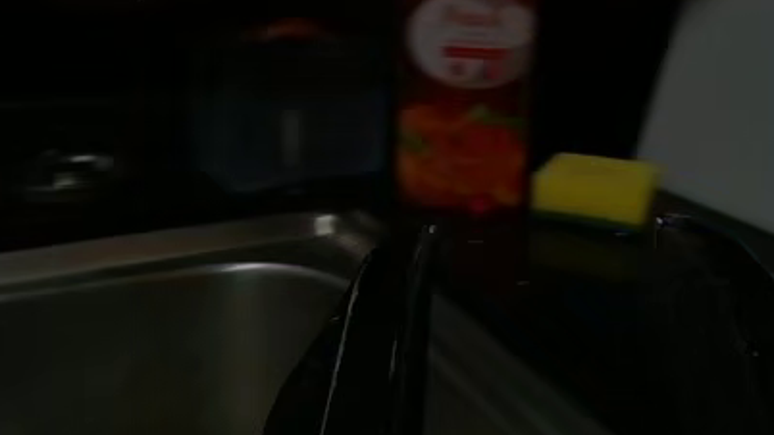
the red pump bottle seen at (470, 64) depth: 49 centimetres
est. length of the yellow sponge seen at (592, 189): 8 centimetres
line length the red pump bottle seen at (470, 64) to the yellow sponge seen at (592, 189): 11 centimetres
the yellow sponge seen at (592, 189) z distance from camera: 50 centimetres
